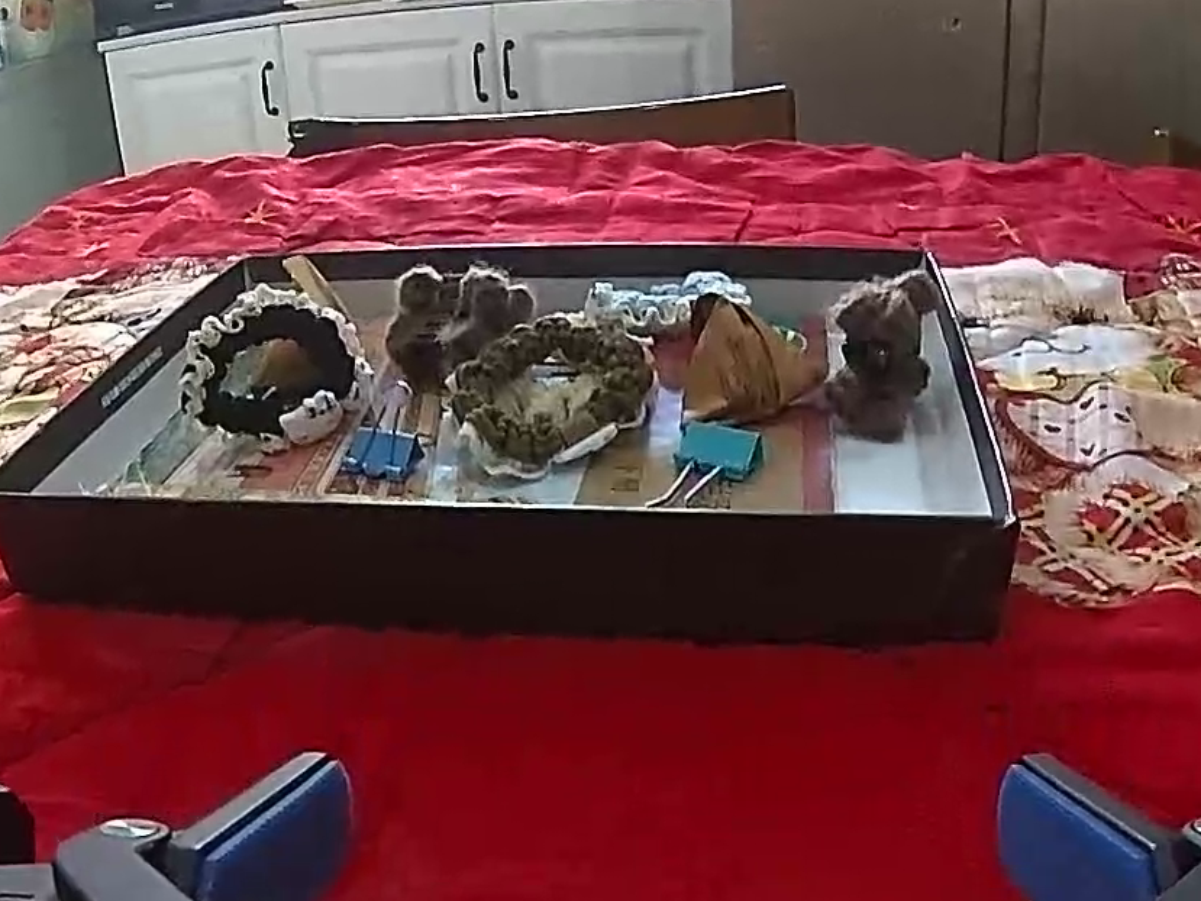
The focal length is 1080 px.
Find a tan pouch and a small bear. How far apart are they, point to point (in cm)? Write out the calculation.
Tan pouch: at (738, 359), depth ≈ 37.6 cm
Small bear: at (883, 352), depth ≈ 38.1 cm
Offset across the image ≈ 5.3 cm
Depth offset = 38.1 - 37.6 = 0.5 cm
Total distance = √(offset across the image² + depth offset²) = √(5.3² + 0.5²) = 5.3 cm
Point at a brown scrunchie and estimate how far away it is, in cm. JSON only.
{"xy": [557, 388], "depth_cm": 39.0}
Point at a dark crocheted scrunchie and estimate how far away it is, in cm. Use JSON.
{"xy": [281, 374], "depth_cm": 40.0}
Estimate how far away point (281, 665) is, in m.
0.29
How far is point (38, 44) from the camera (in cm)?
188.0
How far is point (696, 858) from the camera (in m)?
0.23
